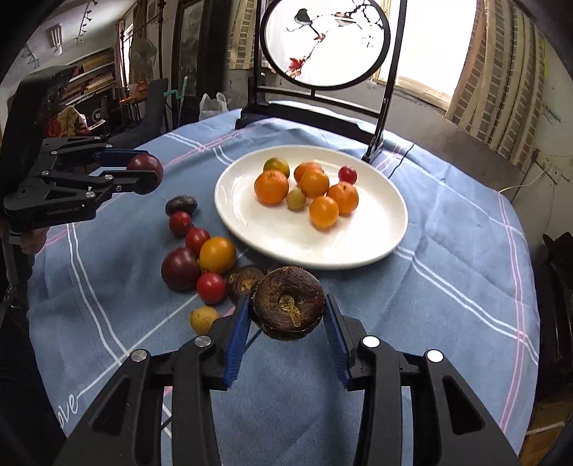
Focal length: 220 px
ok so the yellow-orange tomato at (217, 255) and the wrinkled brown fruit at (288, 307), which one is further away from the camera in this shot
The yellow-orange tomato
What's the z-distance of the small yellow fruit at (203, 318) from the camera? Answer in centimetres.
16.2 cm
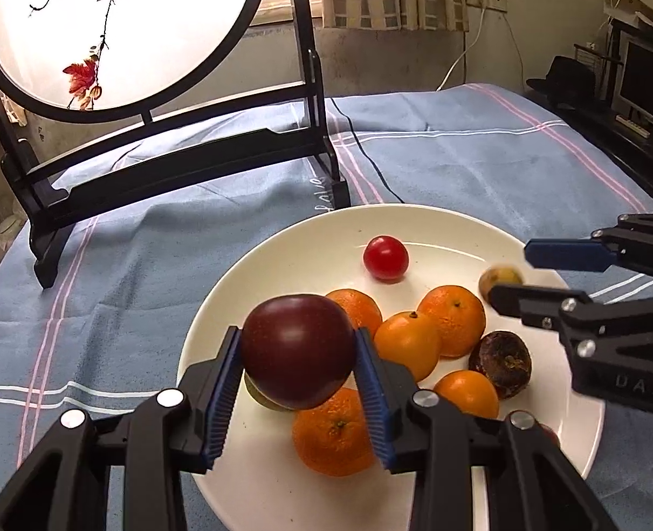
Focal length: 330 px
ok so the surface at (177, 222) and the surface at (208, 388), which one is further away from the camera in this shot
The surface at (177, 222)
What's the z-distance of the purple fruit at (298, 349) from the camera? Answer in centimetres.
10.1 cm
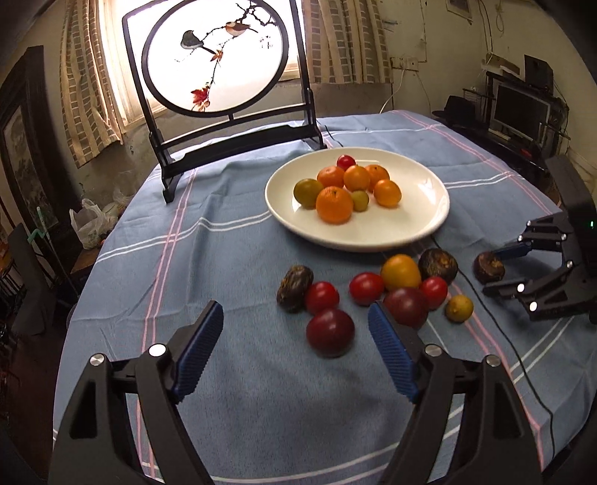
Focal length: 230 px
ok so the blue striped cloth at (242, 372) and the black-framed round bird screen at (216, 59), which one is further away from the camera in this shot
The black-framed round bird screen
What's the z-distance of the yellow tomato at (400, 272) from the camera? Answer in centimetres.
18.5 cm
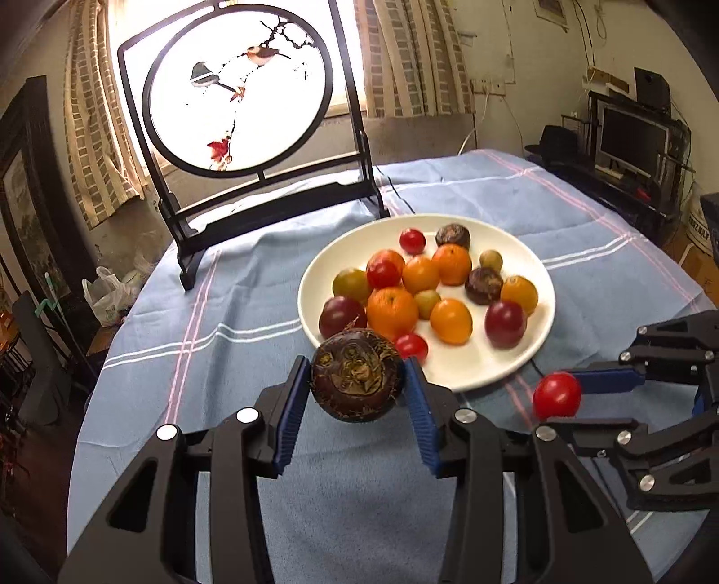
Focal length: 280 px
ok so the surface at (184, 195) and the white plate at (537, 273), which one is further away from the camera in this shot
The surface at (184, 195)
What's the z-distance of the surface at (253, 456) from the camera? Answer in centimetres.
6.4 cm
